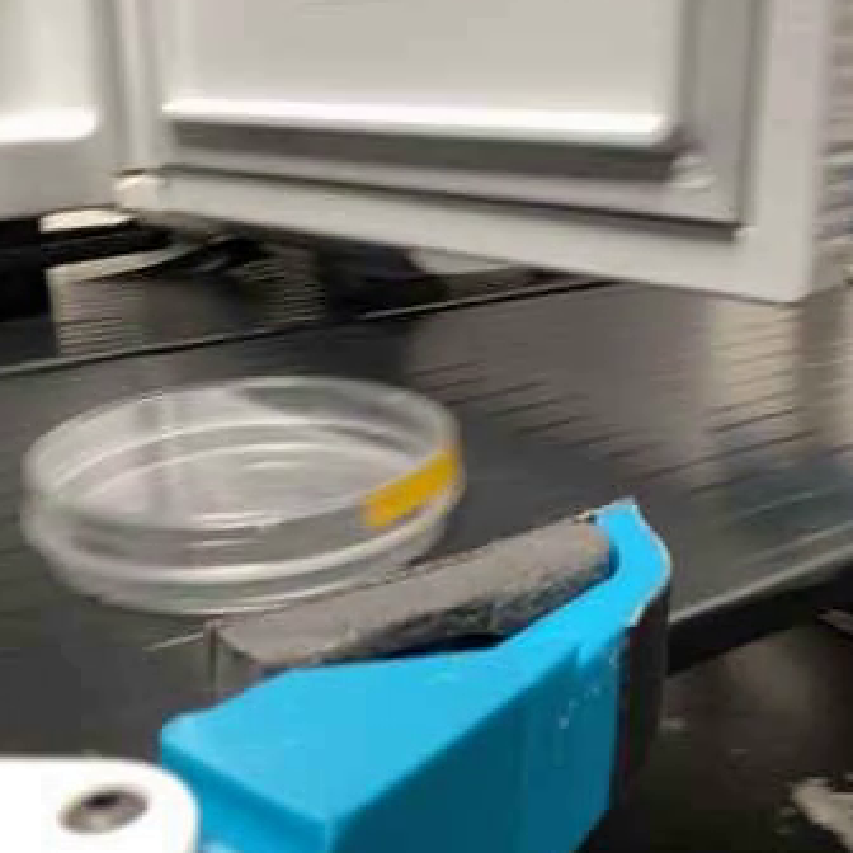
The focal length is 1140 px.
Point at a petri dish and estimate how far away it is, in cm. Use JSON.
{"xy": [331, 473], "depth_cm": 28.6}
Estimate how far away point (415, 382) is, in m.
0.369
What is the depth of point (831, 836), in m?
0.386
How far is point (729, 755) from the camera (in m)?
0.430
